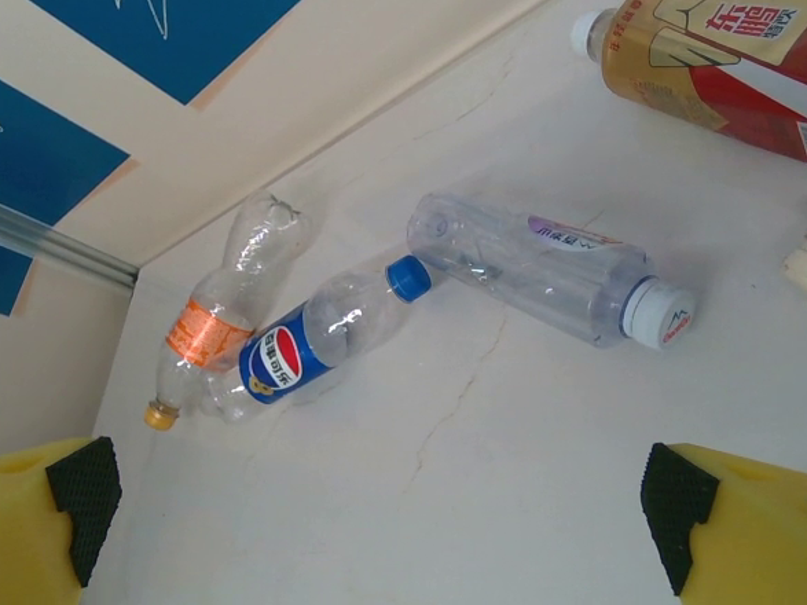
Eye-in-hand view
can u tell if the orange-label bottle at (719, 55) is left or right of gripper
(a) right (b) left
a
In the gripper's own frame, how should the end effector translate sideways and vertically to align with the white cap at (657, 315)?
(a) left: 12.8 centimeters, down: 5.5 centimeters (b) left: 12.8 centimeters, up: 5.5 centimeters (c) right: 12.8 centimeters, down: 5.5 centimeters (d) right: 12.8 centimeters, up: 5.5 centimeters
c
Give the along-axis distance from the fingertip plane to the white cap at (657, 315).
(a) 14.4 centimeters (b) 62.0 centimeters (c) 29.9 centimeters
a
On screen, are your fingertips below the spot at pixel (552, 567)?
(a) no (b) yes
a
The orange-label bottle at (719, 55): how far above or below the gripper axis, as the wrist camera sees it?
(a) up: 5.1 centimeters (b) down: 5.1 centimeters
a
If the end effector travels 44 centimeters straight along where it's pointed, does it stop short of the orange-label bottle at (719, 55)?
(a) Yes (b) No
b
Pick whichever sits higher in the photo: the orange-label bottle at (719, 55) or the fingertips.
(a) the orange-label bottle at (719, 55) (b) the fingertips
a
